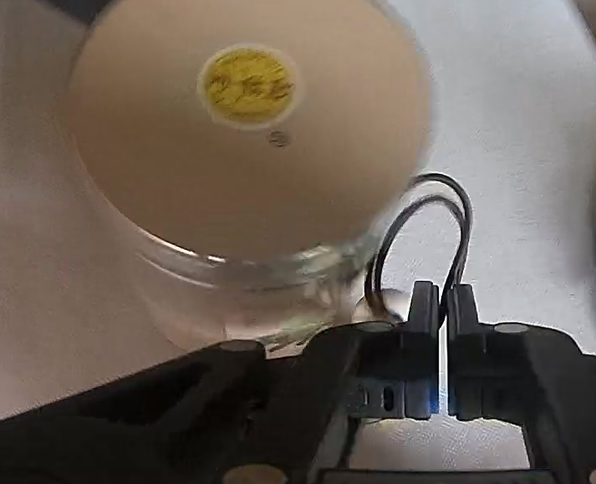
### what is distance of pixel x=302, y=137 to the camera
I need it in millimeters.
It's about 116 mm away.

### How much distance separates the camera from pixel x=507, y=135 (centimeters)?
Somewhere near 24.2 cm.

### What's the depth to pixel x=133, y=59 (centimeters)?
The camera is 12.0 cm from pixel x=133, y=59.

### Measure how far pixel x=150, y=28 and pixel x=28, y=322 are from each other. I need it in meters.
approx 0.120 m

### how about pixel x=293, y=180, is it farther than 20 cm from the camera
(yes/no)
No.

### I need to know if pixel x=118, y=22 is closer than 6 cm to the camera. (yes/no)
No.

